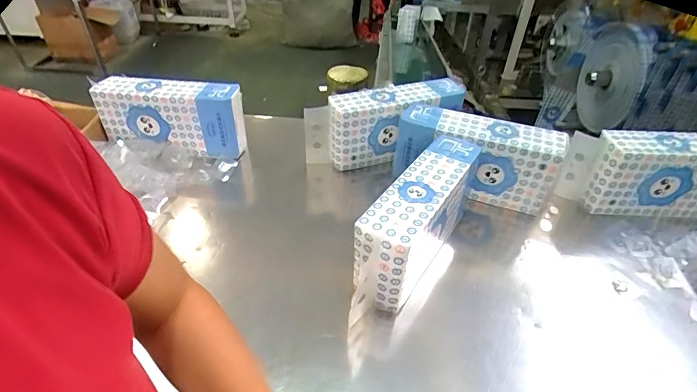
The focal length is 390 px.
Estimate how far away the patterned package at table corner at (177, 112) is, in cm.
92.2
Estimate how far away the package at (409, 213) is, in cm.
69.3
